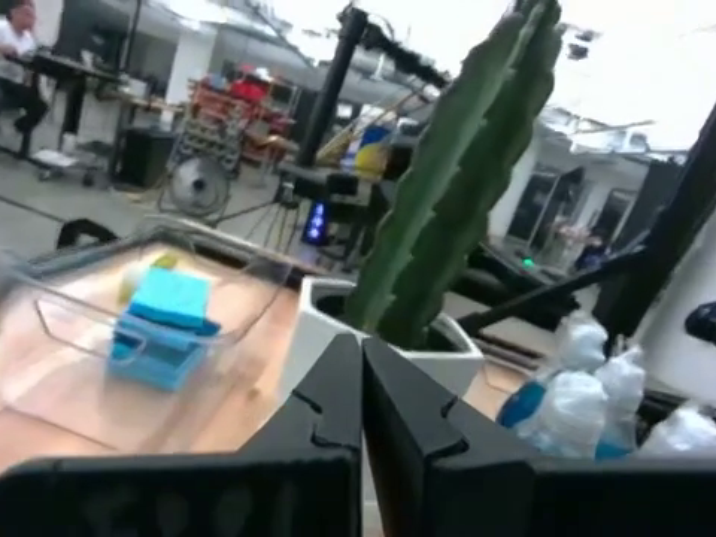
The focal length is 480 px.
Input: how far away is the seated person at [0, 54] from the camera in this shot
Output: 2.73 meters.
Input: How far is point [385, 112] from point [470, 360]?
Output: 1.11 meters.
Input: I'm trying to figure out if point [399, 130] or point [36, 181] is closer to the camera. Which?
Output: Point [399, 130].
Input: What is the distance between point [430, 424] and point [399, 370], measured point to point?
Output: 0.02 meters.
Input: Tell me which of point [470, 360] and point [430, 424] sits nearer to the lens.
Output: Point [430, 424].
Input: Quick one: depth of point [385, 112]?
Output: 1.32 meters.
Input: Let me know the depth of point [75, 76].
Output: 2.94 meters.
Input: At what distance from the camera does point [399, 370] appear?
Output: 0.09 meters.
